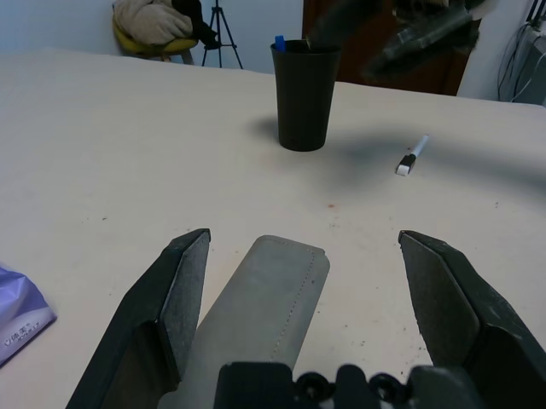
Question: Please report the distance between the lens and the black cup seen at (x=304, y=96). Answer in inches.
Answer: 14.4

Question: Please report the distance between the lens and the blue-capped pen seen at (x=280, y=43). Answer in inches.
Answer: 14.0

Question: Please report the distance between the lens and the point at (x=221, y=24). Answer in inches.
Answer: 82.2

